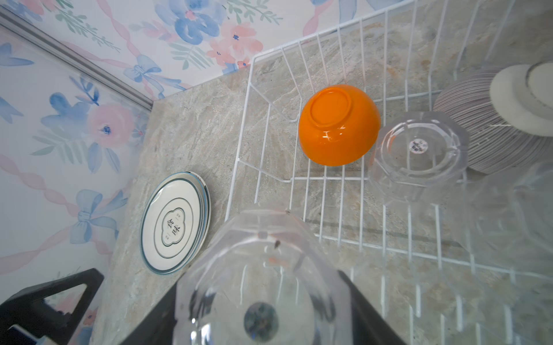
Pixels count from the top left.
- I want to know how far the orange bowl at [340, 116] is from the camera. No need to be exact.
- 24 cm
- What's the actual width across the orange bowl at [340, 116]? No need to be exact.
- 11 cm
